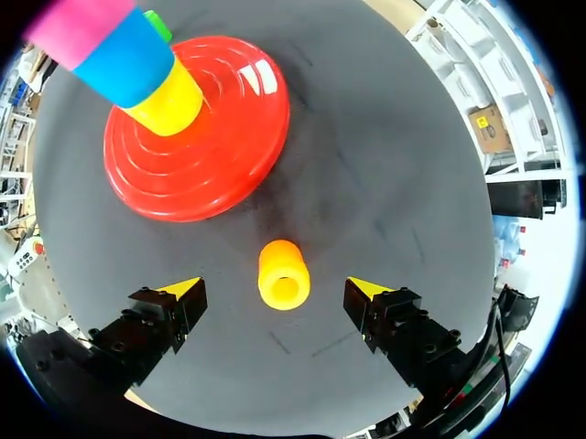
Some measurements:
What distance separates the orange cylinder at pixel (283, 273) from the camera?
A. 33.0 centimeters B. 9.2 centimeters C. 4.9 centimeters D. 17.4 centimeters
B

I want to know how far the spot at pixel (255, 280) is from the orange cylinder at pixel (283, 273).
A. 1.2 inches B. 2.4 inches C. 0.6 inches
B

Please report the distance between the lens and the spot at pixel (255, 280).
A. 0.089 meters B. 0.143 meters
B

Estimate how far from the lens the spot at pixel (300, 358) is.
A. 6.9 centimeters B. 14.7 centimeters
B

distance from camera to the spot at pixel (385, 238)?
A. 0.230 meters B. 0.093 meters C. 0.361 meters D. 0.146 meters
D

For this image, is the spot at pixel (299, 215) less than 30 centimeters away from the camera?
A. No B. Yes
B

